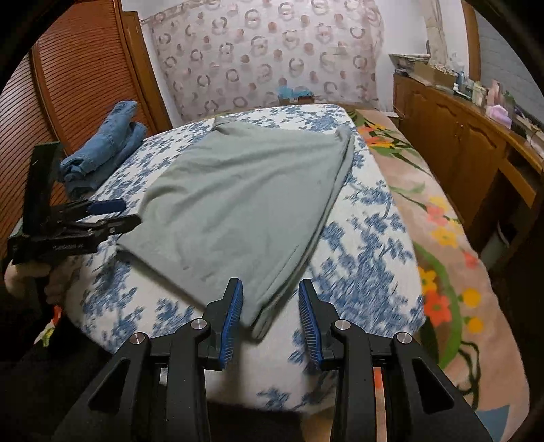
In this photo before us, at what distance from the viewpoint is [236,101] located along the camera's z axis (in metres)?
1.919

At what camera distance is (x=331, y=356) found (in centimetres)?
6.5

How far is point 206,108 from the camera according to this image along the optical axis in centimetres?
201.2

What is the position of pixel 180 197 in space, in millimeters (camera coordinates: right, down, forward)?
(-100, -42, 230)

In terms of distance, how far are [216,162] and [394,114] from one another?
2.163 meters

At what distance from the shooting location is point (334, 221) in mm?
182

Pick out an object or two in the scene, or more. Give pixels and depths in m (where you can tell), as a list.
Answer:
- grey pants (245, 203): 0.209 m
- wooden cabinet (452, 139)

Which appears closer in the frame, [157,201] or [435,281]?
[157,201]

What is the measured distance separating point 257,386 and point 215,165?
0.806 feet

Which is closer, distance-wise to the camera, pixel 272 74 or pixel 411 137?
pixel 411 137

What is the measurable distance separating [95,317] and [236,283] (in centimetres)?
17.8

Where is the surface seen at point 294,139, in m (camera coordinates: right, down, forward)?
(0.039, -0.137, 0.289)

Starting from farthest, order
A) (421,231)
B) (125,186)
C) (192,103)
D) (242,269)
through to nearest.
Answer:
1. (192,103)
2. (421,231)
3. (125,186)
4. (242,269)

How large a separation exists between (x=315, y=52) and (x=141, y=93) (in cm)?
154.4

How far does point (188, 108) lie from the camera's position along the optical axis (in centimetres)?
202.5

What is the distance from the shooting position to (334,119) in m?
0.374

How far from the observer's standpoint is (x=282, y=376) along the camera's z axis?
0.110 meters

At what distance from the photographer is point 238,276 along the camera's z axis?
0.504 feet
